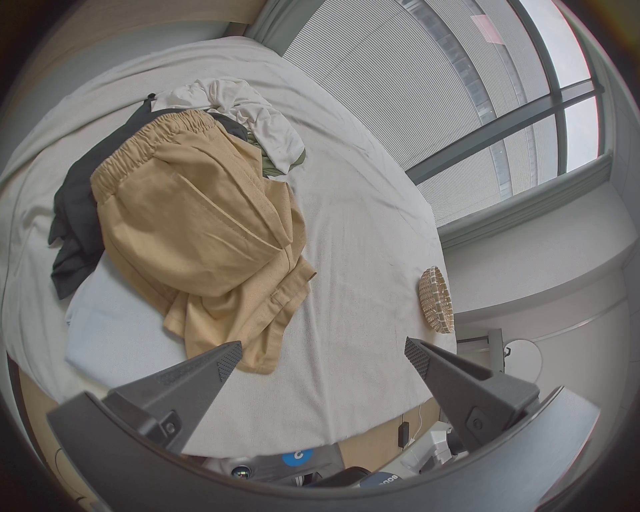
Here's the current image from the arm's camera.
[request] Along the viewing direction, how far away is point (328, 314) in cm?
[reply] 31.6 centimeters.
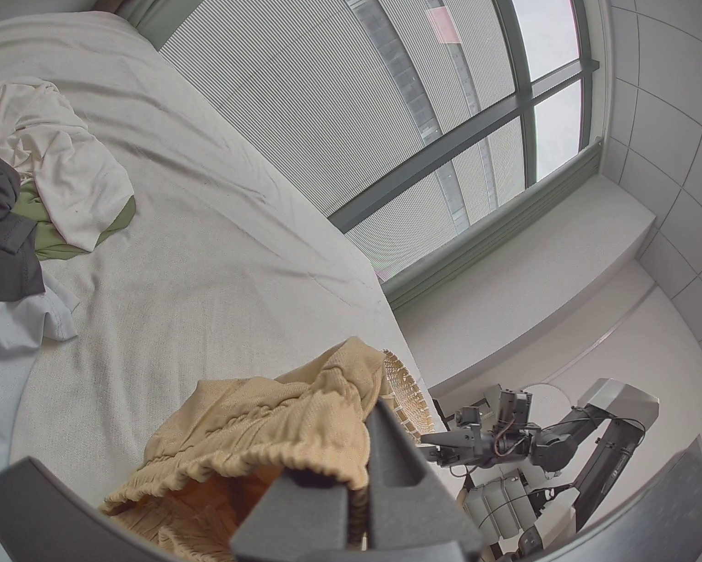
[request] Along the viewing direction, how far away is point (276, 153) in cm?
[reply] 110.6 centimeters.
